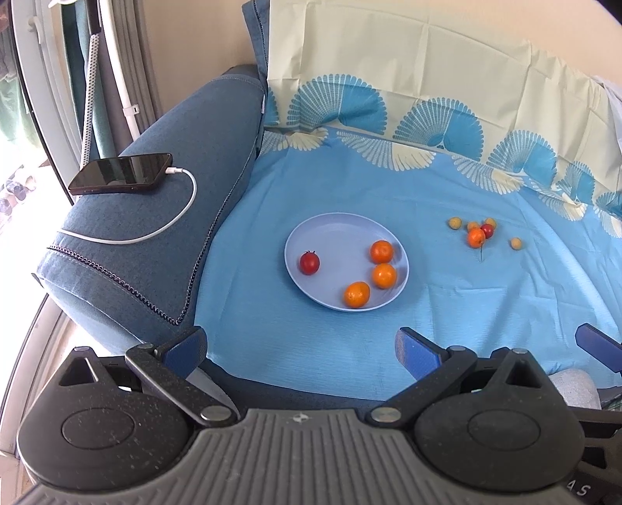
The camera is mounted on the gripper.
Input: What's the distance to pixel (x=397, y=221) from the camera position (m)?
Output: 0.534 m.
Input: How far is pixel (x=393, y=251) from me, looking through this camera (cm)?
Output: 46.5 cm.
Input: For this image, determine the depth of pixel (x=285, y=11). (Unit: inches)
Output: 20.4 in.
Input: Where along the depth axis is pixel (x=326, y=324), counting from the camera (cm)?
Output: 38.9 cm.
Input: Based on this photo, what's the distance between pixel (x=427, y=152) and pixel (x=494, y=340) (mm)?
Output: 498 mm.
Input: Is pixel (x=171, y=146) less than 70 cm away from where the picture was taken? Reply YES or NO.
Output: YES.
